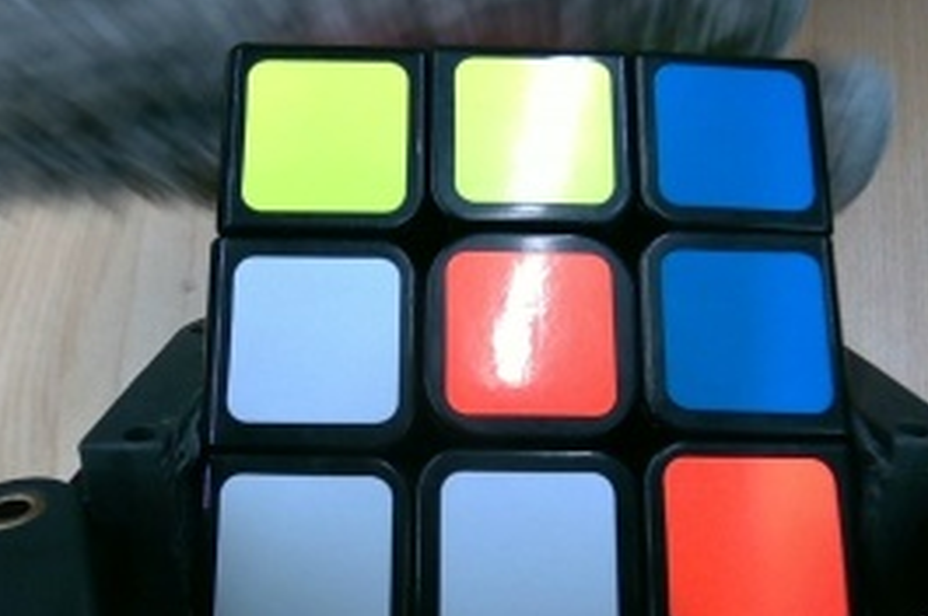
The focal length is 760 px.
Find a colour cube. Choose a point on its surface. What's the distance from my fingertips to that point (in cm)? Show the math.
Where the fingertips would meet: pixel (509, 391), depth ≈ 11.2 cm
Colour cube: pixel (530, 470), depth ≈ 6.7 cm
Ahead = object depth − fingertip depth = 6.7 − 11.2 = -4.5 cm
Right of the fingertips ≈ -0.2 cm
Down from the fingertips ≈ 0.6 cm
Distance = √(ahead² + right² + down²) = √((-4.5)² + (-0.2)² + 0.6²) = 4.5 cm
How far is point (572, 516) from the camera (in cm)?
6.6
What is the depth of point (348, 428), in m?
0.068
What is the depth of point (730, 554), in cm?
6.6
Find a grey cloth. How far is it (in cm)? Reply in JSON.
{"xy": [29, 75], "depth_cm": 9.3}
